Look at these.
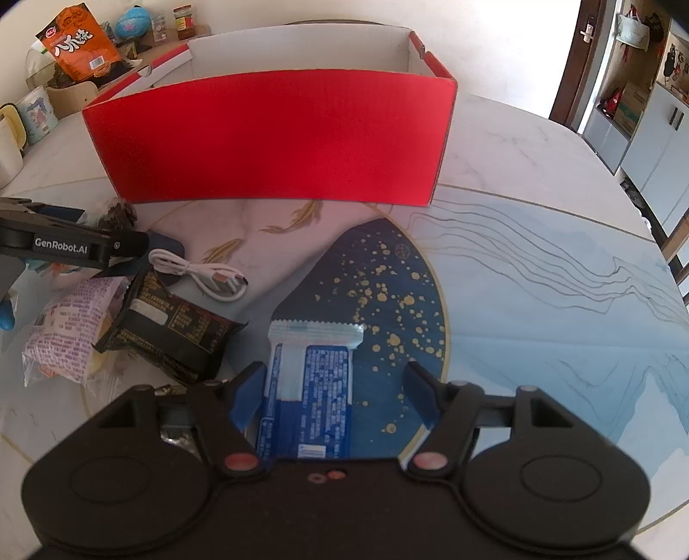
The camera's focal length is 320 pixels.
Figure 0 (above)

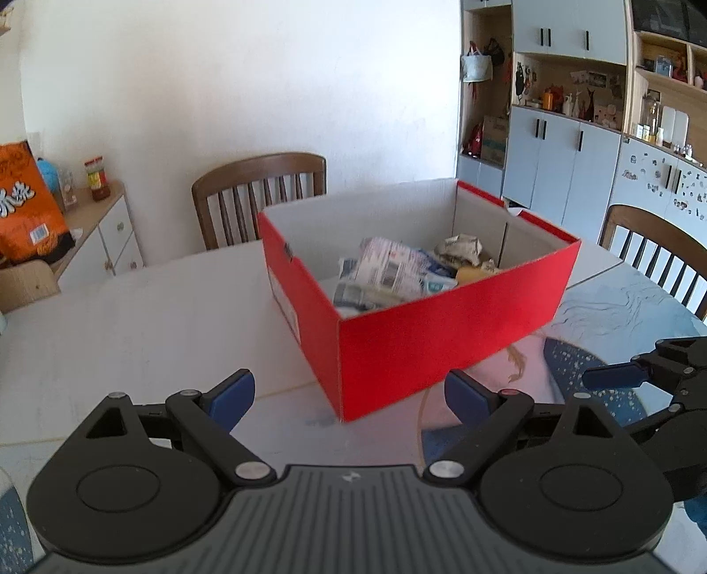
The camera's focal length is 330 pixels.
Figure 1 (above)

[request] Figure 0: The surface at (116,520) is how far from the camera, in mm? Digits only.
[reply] 33
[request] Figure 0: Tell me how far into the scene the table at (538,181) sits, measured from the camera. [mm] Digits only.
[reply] 276
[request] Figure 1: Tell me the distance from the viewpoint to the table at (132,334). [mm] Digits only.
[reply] 334
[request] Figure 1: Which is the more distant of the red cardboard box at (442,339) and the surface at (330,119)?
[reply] surface at (330,119)
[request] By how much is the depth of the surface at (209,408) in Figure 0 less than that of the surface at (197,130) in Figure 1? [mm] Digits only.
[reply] 806
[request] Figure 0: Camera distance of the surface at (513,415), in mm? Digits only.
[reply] 73
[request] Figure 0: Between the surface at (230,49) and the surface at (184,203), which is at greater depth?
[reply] surface at (230,49)
